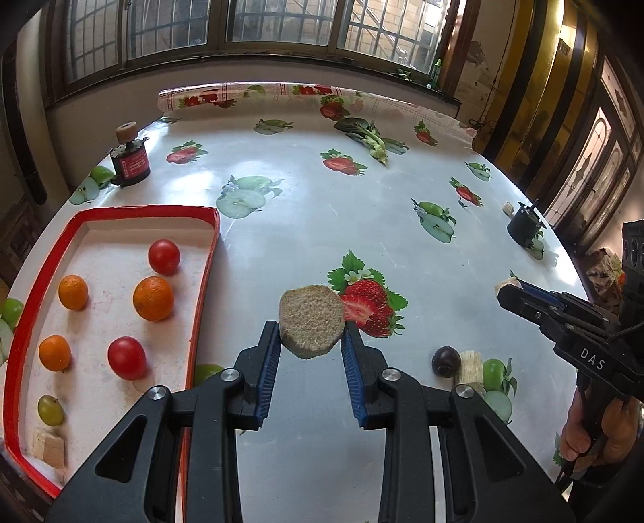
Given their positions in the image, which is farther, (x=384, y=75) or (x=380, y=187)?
(x=384, y=75)

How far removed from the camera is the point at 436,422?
0.204 feet

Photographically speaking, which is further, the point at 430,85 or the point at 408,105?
the point at 430,85

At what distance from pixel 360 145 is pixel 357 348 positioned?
18.22 inches

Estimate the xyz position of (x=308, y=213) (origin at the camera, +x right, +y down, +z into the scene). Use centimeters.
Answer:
(-0.1, -6.1, 29.2)

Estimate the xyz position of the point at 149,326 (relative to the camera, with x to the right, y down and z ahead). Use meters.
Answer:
(-0.134, 0.052, 0.173)

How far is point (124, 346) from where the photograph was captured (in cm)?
13.3

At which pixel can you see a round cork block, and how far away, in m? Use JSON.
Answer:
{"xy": [311, 337], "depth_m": 0.105}

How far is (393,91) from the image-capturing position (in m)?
1.049

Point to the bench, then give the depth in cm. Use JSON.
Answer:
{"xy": [281, 225], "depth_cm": 27.1}

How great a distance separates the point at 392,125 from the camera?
0.551 meters

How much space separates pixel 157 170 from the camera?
1.053 ft

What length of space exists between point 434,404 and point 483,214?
447 mm

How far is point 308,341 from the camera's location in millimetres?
104

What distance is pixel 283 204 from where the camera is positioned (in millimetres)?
295

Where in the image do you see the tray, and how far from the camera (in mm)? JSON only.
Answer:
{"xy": [203, 281], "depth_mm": 180}

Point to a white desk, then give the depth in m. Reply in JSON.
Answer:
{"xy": [306, 225], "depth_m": 0.277}

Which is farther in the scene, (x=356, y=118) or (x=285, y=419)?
(x=356, y=118)

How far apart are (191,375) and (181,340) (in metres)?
0.044

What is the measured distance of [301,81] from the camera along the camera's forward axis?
3.370ft

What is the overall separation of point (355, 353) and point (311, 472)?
0.114 m
